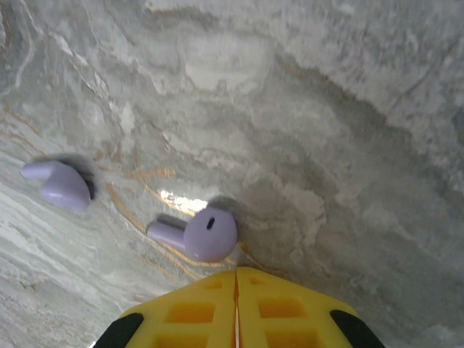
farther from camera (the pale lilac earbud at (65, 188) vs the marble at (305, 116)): pale lilac earbud
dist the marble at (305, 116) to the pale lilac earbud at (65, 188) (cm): 8.3
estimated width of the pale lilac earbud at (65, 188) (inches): 0.5
